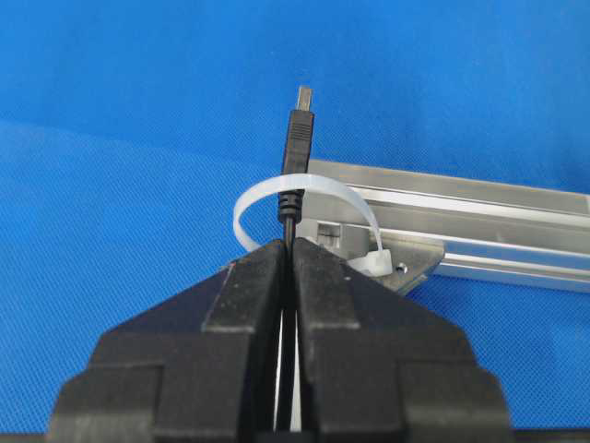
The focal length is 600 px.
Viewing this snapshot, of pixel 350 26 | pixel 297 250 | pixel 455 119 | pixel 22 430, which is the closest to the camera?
pixel 297 250

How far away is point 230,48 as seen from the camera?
29.5 cm

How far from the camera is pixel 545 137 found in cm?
28.4

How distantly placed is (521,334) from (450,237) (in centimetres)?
5.0

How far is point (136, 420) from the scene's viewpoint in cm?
7.7

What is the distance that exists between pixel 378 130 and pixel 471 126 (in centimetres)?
4.6

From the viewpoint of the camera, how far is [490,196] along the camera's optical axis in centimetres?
22.5

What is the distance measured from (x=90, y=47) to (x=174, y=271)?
0.423 feet

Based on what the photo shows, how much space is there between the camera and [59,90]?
0.27 m

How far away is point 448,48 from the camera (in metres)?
0.31

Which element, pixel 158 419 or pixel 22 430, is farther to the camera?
pixel 22 430

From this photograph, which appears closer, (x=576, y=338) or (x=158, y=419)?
(x=158, y=419)

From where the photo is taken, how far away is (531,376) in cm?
21.9

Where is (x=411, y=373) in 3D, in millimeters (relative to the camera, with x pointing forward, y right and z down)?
(80, 16, 19)

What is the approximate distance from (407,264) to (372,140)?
0.260ft

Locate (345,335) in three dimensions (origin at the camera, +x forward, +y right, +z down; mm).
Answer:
(91, 8, 16)

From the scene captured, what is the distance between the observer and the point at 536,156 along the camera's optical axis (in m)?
0.28
